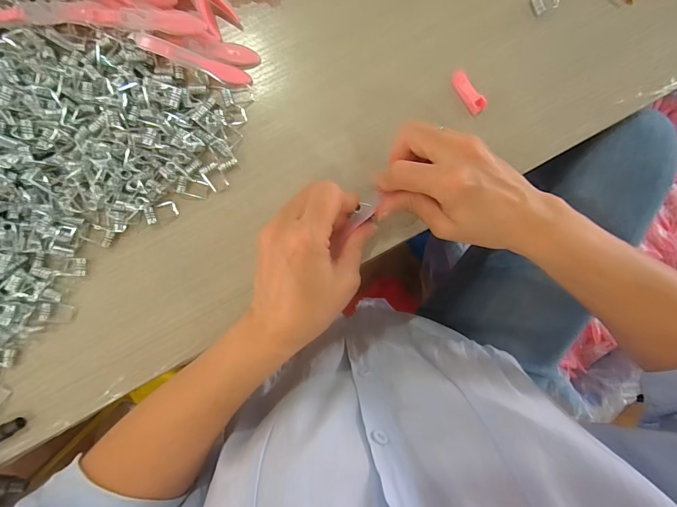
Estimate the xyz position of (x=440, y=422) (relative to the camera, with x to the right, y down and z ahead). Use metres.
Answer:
(0.066, 0.109, 0.231)

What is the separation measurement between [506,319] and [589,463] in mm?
202

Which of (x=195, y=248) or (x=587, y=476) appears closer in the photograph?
(x=587, y=476)

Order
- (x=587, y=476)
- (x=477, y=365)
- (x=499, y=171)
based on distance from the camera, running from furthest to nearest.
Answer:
1. (x=477, y=365)
2. (x=499, y=171)
3. (x=587, y=476)

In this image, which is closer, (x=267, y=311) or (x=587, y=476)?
(x=587, y=476)

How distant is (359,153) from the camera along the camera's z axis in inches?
11.82

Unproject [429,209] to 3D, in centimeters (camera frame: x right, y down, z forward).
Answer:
(6.5, -3.1, 25.7)

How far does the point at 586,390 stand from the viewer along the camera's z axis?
0.670 meters

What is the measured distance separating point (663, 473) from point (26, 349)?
45.5 centimetres

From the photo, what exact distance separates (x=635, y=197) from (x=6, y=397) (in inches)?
21.26

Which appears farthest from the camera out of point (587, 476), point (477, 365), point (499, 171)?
point (477, 365)

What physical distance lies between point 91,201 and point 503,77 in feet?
1.117

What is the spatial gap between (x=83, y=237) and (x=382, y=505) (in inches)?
11.06

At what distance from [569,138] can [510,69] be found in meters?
0.079

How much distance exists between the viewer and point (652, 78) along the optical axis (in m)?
0.303

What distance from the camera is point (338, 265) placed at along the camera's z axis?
25.5cm

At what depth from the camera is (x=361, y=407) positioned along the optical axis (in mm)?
263

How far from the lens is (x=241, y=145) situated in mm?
299

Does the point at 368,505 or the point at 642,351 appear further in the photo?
the point at 642,351

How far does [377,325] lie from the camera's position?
413mm

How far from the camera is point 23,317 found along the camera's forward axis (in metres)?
0.286

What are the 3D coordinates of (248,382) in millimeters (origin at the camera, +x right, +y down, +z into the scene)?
(-59, 86, 246)

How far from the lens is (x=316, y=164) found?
11.80 inches
